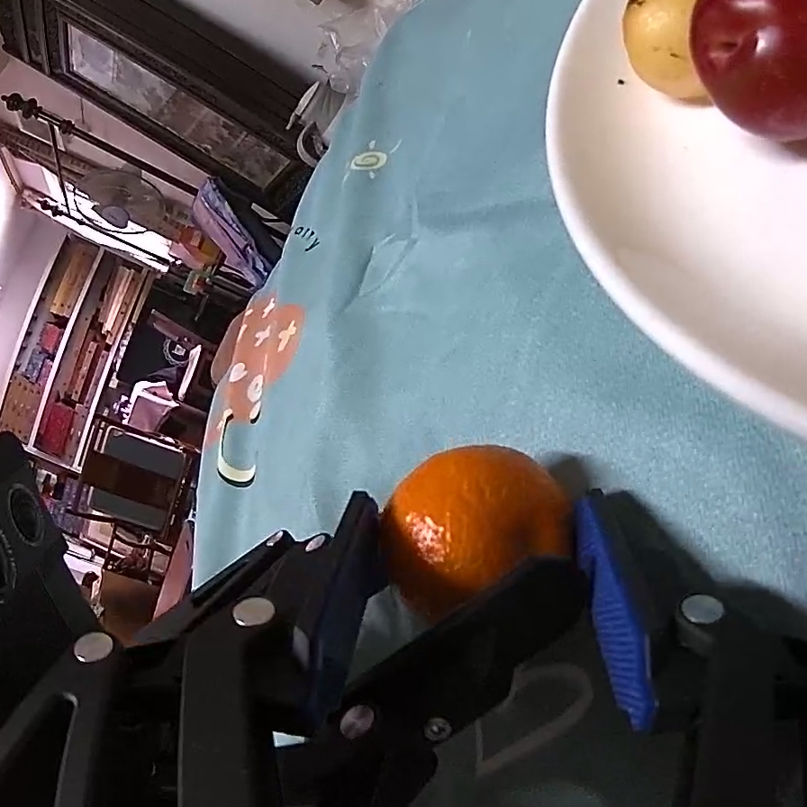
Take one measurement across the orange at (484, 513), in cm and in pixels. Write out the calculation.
True size ~ 4.0 cm
Edge pixels: (386, 563), (553, 479)
Size in the image = sqrt((553 - 386)**2 + (563 - 479)**2) = 187 px
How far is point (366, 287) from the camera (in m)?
0.278
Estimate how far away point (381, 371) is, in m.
0.235
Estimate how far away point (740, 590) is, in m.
0.091
